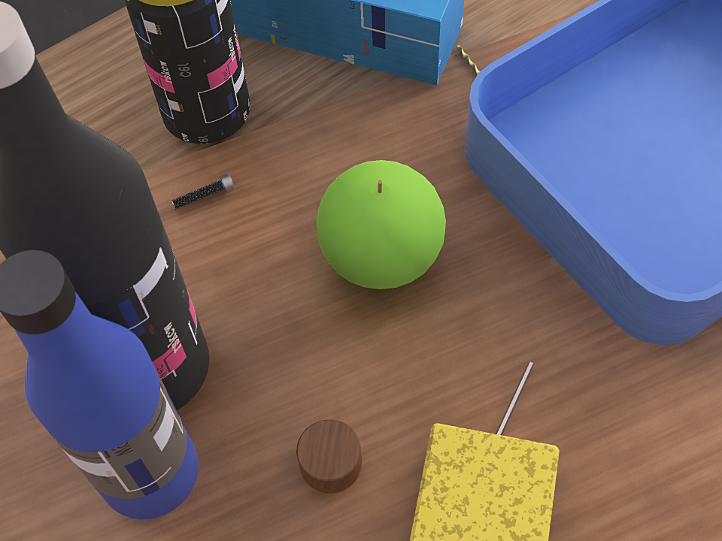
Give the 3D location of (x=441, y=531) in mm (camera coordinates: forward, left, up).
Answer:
(549, -43, -140)

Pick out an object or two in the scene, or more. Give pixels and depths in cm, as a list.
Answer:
- bolt [204, 191]: 69.8 cm
- bottle [91, 217]: 45.5 cm

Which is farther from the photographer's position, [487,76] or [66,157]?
[487,76]

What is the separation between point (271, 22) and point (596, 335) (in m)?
0.329

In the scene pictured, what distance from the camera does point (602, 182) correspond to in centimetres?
69.8

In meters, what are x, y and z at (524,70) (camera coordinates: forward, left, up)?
(0.707, -0.113, 0.139)

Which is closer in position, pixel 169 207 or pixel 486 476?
pixel 486 476

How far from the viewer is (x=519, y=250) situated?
677 mm

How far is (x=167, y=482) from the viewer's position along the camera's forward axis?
563mm

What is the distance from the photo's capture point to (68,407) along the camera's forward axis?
1.518 ft

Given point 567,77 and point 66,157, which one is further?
point 567,77

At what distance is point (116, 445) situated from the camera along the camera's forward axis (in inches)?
19.44

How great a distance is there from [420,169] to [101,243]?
0.301 metres

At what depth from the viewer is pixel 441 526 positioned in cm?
55.0

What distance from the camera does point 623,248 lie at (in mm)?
672

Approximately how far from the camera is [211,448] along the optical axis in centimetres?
61.5

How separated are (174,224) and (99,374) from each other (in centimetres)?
25.1

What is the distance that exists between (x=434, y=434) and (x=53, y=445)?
0.232 m
